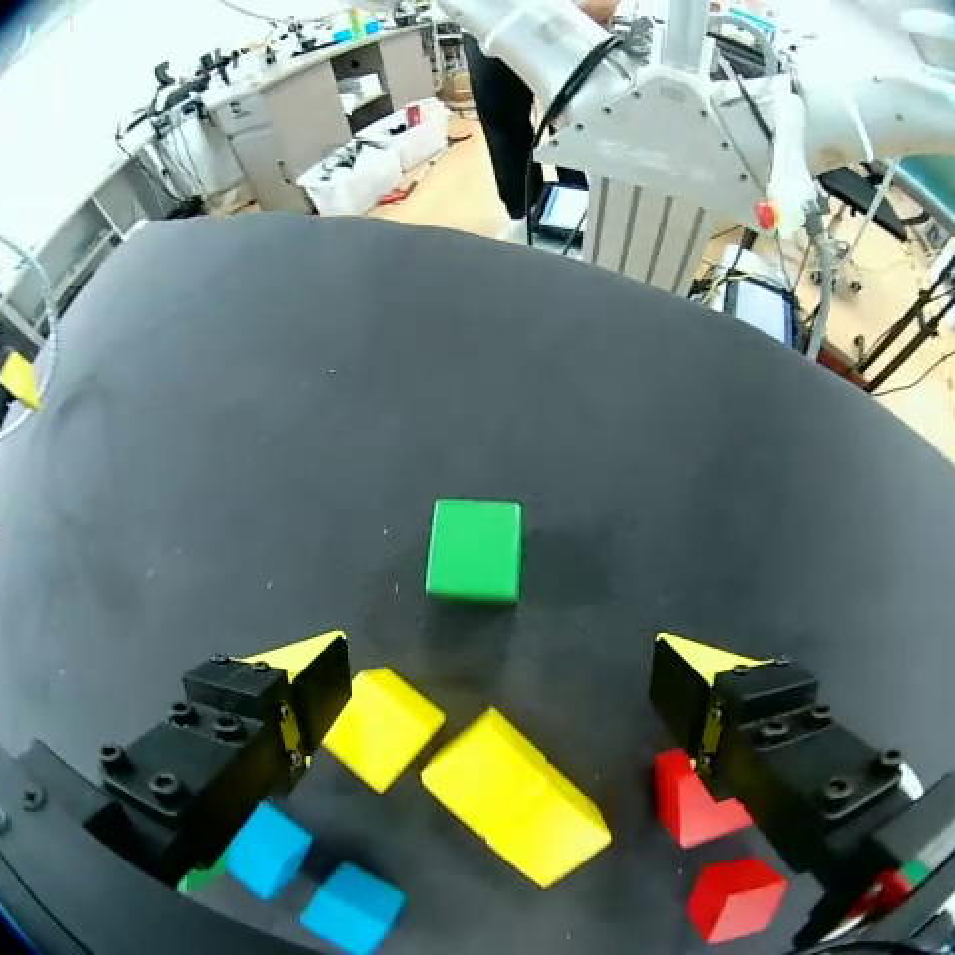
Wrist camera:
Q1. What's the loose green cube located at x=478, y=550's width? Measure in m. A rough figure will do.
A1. Around 0.03 meters, I'd say.

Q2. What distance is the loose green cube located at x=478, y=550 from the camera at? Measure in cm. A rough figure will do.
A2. I'd say 14 centimeters.

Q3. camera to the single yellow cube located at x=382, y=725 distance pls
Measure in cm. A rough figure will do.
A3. Maybe 12 centimeters.

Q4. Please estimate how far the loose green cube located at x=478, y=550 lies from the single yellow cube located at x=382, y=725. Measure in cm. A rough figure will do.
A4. I'd say 7 centimeters.

